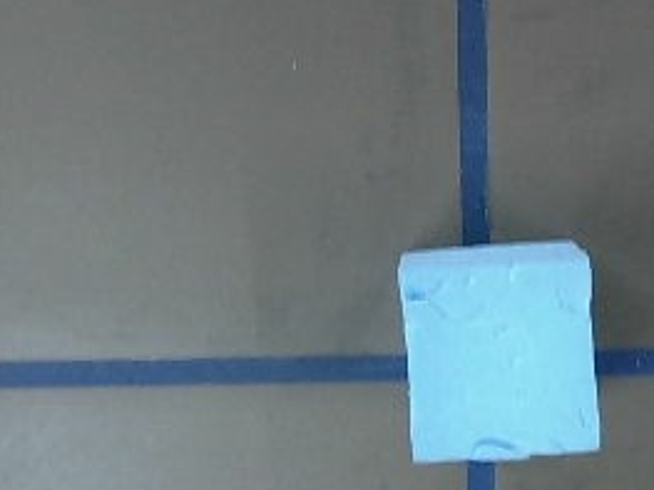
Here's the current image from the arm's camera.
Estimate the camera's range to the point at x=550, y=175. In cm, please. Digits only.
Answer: 40.0
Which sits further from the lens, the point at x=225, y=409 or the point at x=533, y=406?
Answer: point at x=225, y=409
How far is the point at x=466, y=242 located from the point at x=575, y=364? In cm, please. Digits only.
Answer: 7.6
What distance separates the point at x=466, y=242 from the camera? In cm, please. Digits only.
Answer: 40.7
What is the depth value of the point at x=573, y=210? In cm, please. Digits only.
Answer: 40.1
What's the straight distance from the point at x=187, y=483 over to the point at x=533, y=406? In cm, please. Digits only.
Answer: 14.4
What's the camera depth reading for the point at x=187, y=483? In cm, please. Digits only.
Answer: 42.9
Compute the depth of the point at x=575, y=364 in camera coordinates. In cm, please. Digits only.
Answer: 34.7
